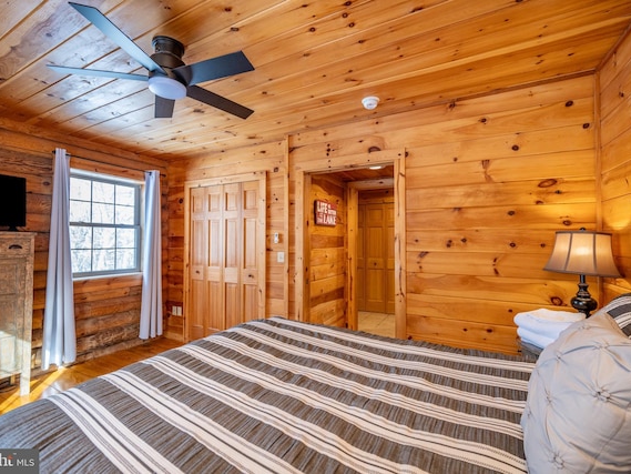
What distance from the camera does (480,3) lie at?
1.44 meters

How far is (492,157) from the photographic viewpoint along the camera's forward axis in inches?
90.8

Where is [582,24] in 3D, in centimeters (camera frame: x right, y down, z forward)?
(142, -112, 158)

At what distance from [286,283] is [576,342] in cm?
265

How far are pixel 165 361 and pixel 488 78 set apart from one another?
2.66 metres

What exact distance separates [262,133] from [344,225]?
1.83 meters

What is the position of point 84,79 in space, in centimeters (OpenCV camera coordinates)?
(-158, -108, 206)

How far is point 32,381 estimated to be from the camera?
114 inches

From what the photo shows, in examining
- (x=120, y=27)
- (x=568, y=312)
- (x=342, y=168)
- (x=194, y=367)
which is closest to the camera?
(x=194, y=367)

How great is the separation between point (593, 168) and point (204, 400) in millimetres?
2702

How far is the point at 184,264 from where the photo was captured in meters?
4.06

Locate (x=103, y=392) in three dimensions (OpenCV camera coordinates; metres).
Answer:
(-0.78, 0.57, 1.10)

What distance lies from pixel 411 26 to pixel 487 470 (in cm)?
190

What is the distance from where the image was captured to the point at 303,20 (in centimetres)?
154

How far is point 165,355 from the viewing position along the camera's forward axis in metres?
1.47

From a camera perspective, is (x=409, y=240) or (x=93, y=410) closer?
(x=93, y=410)

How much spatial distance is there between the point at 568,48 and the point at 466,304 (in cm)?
179

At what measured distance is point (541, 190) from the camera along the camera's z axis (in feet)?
7.11

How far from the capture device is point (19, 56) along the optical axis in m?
1.83

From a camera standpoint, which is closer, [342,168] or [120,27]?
[120,27]

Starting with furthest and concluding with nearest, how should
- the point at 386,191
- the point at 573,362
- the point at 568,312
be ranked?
the point at 386,191
the point at 568,312
the point at 573,362

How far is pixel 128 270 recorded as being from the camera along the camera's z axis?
3.85 m

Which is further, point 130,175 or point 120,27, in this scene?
point 130,175
